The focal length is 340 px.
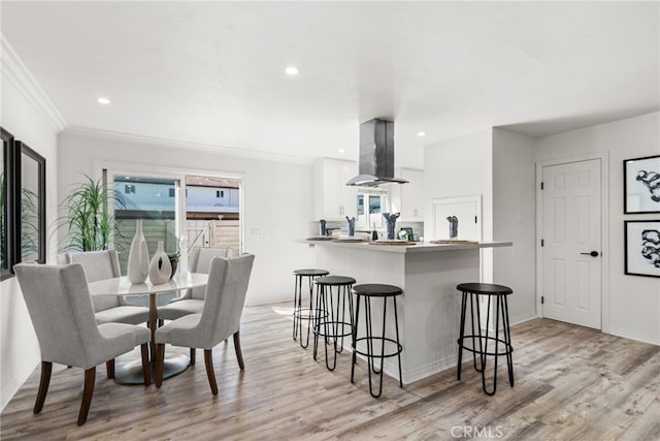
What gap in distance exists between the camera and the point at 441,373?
2.82 meters

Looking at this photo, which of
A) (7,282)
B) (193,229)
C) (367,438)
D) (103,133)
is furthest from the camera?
(193,229)

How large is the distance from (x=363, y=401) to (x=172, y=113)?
3.18m

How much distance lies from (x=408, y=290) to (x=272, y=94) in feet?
6.66

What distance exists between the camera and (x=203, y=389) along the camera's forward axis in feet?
8.32

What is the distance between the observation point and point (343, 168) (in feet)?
19.4

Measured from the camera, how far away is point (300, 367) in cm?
296

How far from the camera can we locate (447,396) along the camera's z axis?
2.45 m

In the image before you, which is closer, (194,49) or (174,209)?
(194,49)

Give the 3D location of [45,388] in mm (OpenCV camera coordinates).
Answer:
(-1849, 1094, 2217)

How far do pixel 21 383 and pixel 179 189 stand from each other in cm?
277

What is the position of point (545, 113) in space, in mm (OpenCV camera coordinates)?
(2217, -1106, 3512)

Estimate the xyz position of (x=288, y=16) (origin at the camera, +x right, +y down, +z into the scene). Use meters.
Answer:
(-0.23, -1.12, 1.88)

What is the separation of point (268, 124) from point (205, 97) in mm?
923

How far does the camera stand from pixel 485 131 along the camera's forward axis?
13.3 ft

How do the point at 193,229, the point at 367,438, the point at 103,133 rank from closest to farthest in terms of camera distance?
1. the point at 367,438
2. the point at 103,133
3. the point at 193,229

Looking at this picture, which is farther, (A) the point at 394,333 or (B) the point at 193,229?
(B) the point at 193,229

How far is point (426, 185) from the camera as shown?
16.0 feet

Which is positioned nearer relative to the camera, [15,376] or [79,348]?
[79,348]

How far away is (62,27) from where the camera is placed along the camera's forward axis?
196cm

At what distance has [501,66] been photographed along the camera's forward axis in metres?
2.48

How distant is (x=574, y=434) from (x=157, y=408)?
8.56 ft

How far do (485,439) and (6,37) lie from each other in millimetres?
3692
